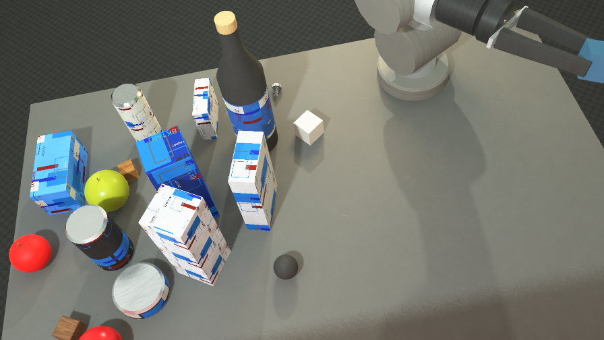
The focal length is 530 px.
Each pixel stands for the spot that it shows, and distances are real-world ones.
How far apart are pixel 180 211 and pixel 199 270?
13.1cm

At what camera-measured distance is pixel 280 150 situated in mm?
992

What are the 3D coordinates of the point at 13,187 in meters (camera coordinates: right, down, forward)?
(-0.971, 0.058, 1.791)

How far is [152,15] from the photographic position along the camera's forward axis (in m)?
2.172

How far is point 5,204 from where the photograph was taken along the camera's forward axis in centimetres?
175.7

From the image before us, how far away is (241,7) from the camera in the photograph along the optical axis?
214.9cm

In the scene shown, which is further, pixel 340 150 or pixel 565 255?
pixel 340 150

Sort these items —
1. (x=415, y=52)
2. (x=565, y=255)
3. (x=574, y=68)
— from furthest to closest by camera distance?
(x=415, y=52) > (x=565, y=255) > (x=574, y=68)

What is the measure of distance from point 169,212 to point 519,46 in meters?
0.513

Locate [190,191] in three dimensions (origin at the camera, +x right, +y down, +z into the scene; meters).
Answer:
(-0.175, 0.034, 0.835)

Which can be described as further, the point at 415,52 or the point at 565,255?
the point at 415,52

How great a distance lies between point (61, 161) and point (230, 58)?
37.5cm

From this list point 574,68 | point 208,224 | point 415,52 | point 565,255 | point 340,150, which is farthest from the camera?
point 340,150

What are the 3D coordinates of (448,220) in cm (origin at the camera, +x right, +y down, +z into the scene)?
(24.5, 8.4, 88.9)

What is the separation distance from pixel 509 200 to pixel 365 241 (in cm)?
25.4

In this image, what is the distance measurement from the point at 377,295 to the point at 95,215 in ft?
1.480

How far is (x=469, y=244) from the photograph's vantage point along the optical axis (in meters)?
0.863

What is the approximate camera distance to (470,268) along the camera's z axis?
2.763 feet

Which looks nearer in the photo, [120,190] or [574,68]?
[574,68]

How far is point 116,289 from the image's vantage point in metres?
0.839

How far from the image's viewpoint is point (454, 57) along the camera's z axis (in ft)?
3.514

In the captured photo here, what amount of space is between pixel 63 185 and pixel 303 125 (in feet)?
1.403

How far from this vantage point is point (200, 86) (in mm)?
986
